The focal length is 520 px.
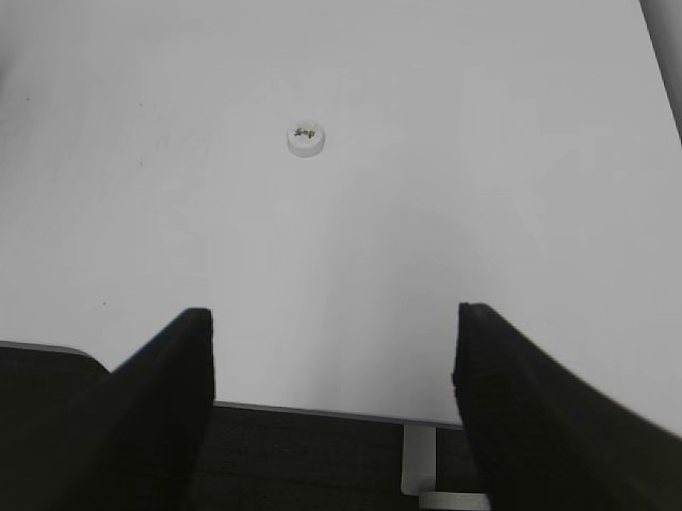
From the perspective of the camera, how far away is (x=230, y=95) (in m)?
0.459

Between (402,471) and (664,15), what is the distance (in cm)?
99.0

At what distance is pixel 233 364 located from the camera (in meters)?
0.344

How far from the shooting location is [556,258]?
0.390 meters

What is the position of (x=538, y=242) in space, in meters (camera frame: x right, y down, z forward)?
(0.147, 0.005, 0.396)

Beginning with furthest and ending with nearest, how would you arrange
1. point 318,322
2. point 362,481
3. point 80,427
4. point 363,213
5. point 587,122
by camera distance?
point 362,481, point 587,122, point 363,213, point 318,322, point 80,427

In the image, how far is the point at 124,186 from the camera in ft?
1.340

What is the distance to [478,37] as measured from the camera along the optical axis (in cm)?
50.3

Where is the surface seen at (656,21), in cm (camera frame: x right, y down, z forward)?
(32.7, -22.3, 54.9)

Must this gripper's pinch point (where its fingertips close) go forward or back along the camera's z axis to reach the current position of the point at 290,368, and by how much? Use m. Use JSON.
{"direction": "forward", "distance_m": 0.223}

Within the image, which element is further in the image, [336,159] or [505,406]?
[336,159]

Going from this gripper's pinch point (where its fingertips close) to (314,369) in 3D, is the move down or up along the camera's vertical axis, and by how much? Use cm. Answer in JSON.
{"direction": "down", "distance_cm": 6.3}

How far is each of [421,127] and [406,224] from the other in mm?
98

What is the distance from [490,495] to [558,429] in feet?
0.121

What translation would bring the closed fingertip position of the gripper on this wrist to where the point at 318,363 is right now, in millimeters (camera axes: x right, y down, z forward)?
(-16, 59, 225)

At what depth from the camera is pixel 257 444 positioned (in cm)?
117.8

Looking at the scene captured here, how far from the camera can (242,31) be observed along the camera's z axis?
0.498 m

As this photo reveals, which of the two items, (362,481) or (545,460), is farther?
(362,481)

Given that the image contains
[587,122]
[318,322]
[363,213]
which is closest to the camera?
[318,322]

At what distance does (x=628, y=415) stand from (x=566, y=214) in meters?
0.360

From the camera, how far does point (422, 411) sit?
334 millimetres

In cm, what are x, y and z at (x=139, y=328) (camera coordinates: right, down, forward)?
(-13.7, 6.2, 35.3)

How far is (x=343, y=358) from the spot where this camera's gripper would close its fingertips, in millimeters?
234

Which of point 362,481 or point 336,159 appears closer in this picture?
point 336,159

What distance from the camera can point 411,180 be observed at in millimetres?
421

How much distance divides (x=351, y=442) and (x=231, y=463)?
0.267 metres
